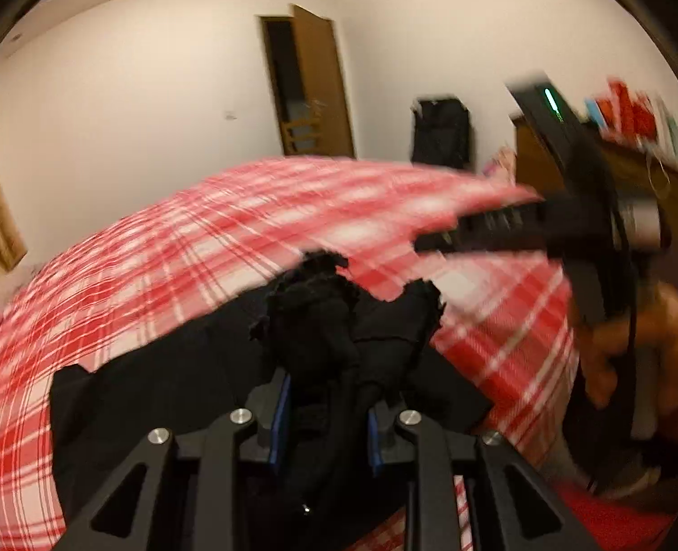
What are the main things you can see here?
bed, black cloth, grippers, door, black bag, hand
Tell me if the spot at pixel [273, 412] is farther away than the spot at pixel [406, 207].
no
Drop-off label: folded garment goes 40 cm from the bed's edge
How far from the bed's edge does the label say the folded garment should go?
40 cm
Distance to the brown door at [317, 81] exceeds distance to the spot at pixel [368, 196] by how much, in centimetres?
about 158.1 cm
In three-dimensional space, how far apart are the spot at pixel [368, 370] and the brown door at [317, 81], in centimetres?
about 281.1 cm
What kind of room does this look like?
It looks like a bedroom with plain pale walls.
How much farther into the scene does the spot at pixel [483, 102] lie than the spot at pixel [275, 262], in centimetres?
about 137.7 cm
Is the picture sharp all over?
No, it is somewhat blurry, especially the handheld device on the right.
